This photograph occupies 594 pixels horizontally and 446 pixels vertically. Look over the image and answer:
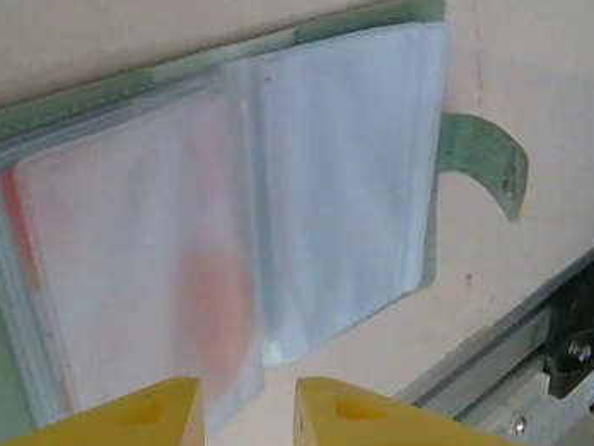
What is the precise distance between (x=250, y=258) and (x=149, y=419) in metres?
0.103

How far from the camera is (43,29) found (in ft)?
0.419

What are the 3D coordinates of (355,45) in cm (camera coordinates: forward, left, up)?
(17.9, -1.6, 4.8)

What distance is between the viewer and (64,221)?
142 millimetres

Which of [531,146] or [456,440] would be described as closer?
[456,440]

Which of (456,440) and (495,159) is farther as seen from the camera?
(495,159)

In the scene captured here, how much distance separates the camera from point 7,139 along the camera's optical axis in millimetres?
129

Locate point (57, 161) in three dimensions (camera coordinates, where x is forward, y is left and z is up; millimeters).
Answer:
(137, 51, 13)

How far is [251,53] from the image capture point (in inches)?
6.47

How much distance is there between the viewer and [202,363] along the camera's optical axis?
7.18 inches

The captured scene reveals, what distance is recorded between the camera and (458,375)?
0.309m

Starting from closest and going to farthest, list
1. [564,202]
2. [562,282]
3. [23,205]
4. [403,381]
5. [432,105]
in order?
[23,205] → [432,105] → [403,381] → [564,202] → [562,282]

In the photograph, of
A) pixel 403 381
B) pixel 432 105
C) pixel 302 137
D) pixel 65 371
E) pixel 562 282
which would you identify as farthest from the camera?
pixel 562 282

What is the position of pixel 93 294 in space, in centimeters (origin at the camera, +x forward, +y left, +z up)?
(15.3, 4.7, -1.6)

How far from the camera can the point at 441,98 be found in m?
0.208

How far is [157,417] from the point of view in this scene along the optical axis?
0.079 metres

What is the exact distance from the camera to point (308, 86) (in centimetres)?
17.3

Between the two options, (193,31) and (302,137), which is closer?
(193,31)

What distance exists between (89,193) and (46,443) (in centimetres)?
8.1

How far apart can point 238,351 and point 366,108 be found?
7.7 centimetres

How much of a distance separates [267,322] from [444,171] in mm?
87

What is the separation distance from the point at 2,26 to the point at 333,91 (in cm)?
8.8
